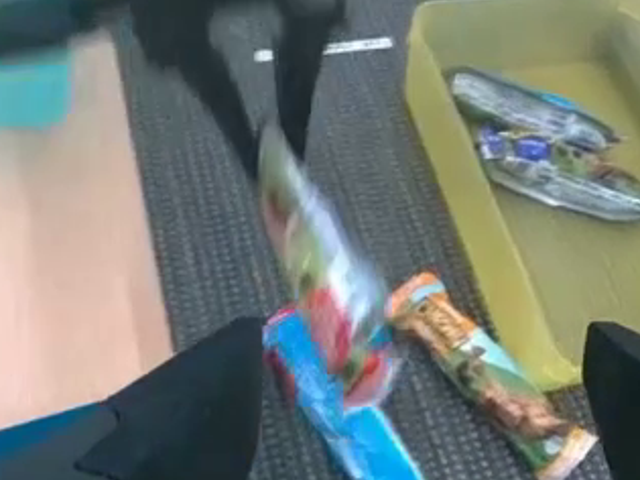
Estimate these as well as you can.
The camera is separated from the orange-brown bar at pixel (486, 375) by 352 millimeters.
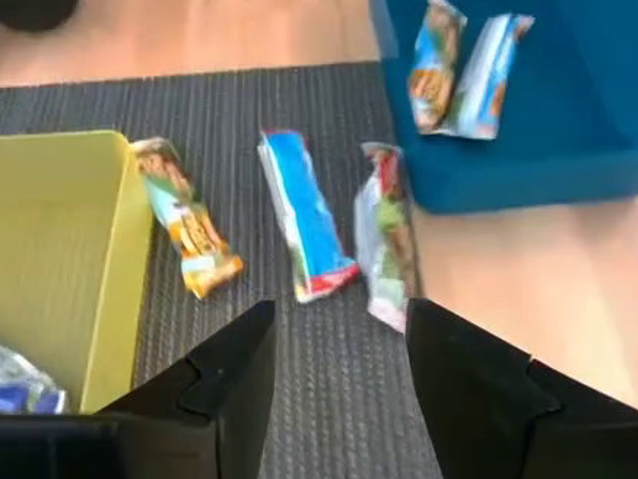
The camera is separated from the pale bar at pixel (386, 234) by 303 millimeters.
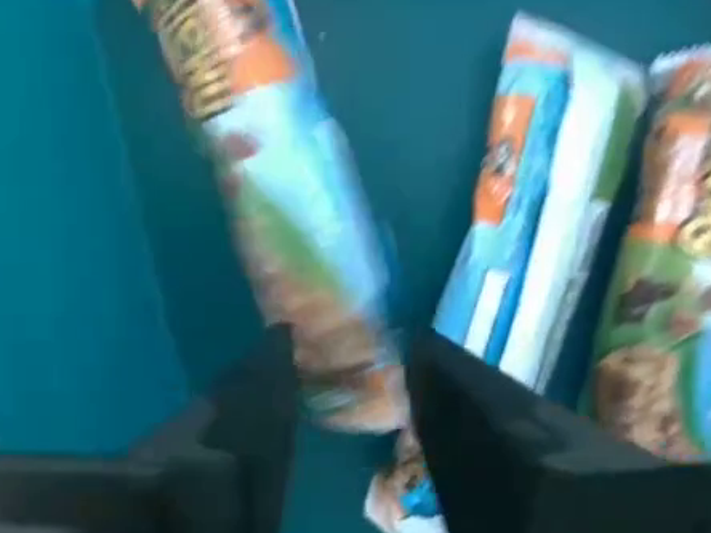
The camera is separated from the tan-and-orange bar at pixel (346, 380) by 116 millimeters.
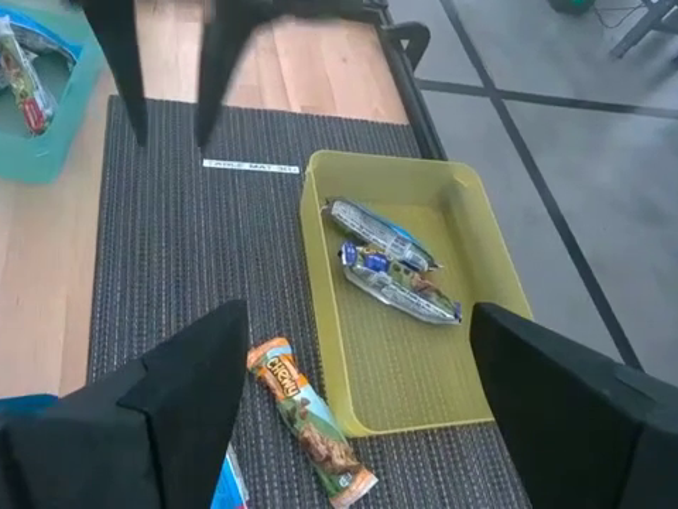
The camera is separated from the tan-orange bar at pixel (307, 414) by 345 millimeters.
